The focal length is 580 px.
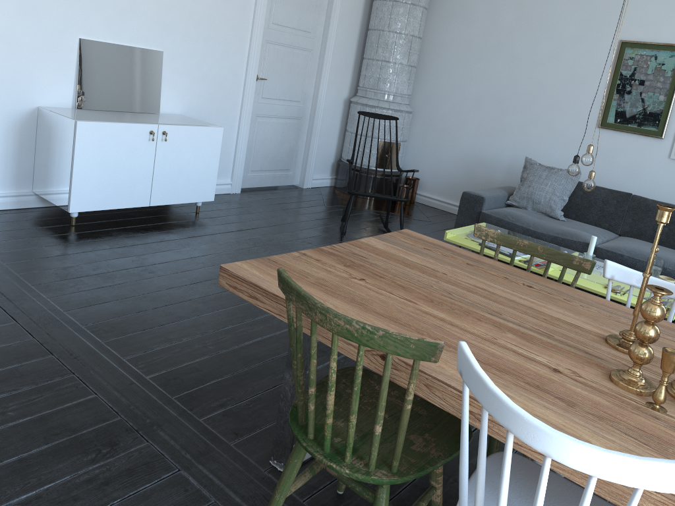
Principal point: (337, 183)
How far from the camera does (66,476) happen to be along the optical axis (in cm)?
175

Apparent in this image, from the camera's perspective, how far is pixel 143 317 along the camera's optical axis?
2.83m

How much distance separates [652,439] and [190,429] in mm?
1501

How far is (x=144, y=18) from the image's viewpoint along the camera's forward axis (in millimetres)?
4489

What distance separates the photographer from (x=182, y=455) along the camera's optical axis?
6.30ft

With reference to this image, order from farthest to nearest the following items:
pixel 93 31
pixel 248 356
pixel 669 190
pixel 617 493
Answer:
pixel 669 190 → pixel 93 31 → pixel 248 356 → pixel 617 493

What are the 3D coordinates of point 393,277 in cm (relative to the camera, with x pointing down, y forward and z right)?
(30, 186, 18)

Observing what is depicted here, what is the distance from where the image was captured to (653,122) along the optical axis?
5.19 m

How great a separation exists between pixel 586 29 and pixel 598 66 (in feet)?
1.23

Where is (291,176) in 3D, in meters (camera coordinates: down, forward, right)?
(-0.08, 6.33, -0.50)

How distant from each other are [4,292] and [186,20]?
2.74 metres

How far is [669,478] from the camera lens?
0.88 meters

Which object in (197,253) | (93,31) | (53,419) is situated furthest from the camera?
(93,31)

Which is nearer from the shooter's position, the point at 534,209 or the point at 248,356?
the point at 248,356

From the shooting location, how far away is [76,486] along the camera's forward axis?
172cm

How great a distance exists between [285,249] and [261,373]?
1.75 m

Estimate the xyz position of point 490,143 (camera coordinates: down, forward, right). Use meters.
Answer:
(-0.43, 6.16, 1.63)

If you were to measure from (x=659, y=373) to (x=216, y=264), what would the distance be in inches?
107

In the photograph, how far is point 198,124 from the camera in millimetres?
9191

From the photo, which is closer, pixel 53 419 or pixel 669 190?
pixel 53 419

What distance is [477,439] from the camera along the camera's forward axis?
90.4 inches

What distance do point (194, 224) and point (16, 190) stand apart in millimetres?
1244

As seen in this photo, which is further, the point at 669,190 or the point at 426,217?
the point at 426,217
